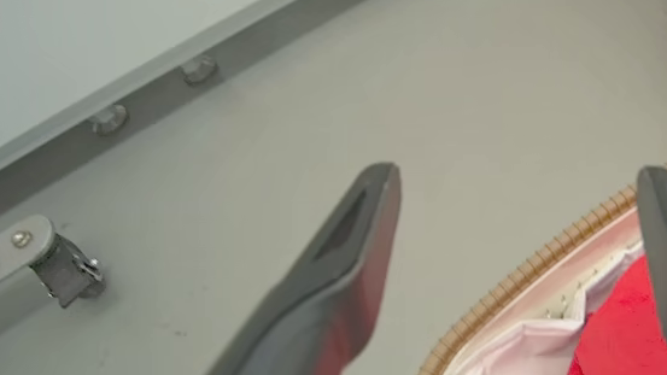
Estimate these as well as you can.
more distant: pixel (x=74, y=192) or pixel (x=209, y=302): pixel (x=74, y=192)
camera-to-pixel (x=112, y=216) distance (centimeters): 65.1
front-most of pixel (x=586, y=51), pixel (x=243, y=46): pixel (x=586, y=51)
